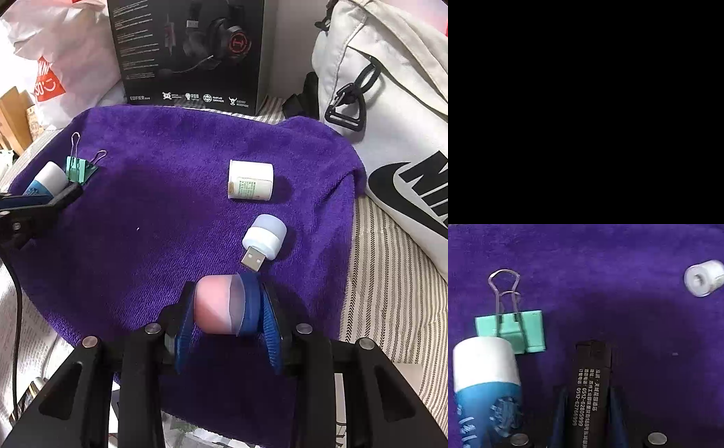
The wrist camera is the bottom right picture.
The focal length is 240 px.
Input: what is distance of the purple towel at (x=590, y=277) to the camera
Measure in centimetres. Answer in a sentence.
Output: The purple towel at (x=590, y=277) has a depth from the camera of 19.6 centimetres.
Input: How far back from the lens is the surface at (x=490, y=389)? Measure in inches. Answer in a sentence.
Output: From the lens, the surface at (x=490, y=389) is about 4.1 inches away.
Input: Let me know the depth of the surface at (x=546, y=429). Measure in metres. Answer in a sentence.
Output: The surface at (x=546, y=429) has a depth from the camera of 0.087 metres.
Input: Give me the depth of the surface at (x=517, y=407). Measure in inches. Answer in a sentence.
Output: Measured from the camera, the surface at (x=517, y=407) is 4.4 inches away.
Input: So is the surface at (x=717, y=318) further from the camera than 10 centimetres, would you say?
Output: Yes
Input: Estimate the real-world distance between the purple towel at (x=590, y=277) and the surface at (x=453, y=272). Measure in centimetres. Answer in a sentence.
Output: Measured in 3D, the distance from the purple towel at (x=590, y=277) to the surface at (x=453, y=272) is 11.1 centimetres.
